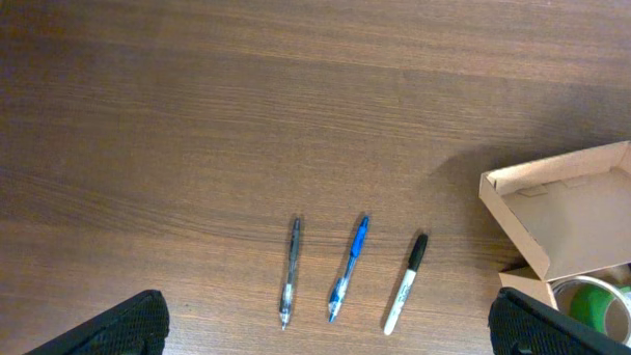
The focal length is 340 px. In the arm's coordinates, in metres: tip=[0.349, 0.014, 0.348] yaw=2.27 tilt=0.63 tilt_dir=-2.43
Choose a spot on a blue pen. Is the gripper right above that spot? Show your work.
Blue pen: at (337, 295)
Where the gripper would land: (334, 259)
Gap right in the image ≈ 0.004 m
Gap up in the image ≈ -0.045 m
Image right, in the arm's axes = (cos(yaw), sin(yaw)) = (cos(2.27), sin(2.27)) = (-0.644, 0.765)
Image up, in the arm's axes = (-sin(yaw), cos(yaw)) = (-0.765, -0.644)
Move = gap right * image right + gap up * image up = 0.004 * (-0.644, 0.765) + (-0.045) * (-0.765, -0.644) = (0.032, 0.032) m
Target = tip + move = (0.349, 0.014) + (0.032, 0.032) = (0.381, 0.046) m
Length of the move = sqrt(0.032^2 + 0.032^2) = 0.045 m
Lined up (within 0.02 m)? 0.045 >= 0.02, so no
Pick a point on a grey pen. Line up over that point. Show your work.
Grey pen: at (289, 285)
Where the gripper would land: (334, 259)
Gap right in the image ≈ -0.060 m
Gap up in the image ≈ -0.034 m
Image right, in the arm's axes = (cos(yaw), sin(yaw)) = (cos(2.27), sin(2.27)) = (-0.644, 0.765)
Image up, in the arm's axes = (-sin(yaw), cos(yaw)) = (-0.765, -0.644)
Move = gap right * image right + gap up * image up = -0.060 * (-0.644, 0.765) + (-0.034) * (-0.765, -0.644) = (0.065, -0.024) m
Target = tip + move = (0.349, 0.014) + (0.065, -0.024) = (0.414, -0.010) m
Length of the move = sqrt(0.065^2 + (-0.024)^2) = 0.069 m
Lined up to begin with (within 0.02 m)? 0.069 >= 0.02, so no
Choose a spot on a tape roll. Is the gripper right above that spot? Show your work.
Tape roll: at (626, 304)
Where the gripper would land: (334, 259)
Gap right in the image ≈ 0.322 m
Gap up in the image ≈ -0.044 m
Image right, in the arm's axes = (cos(yaw), sin(yaw)) = (cos(2.27), sin(2.27)) = (-0.644, 0.765)
Image up, in the arm's axes = (-sin(yaw), cos(yaw)) = (-0.765, -0.644)
Move = gap right * image right + gap up * image up = 0.322 * (-0.644, 0.765) + (-0.044) * (-0.765, -0.644) = (-0.174, 0.275) m
Target = tip + move = (0.349, 0.014) + (-0.174, 0.275) = (0.175, 0.289) m
Length of the move = sqrt((-0.174)^2 + 0.275^2) = 0.325 m
Lined up (within 0.02 m)? 0.325 >= 0.02, so no
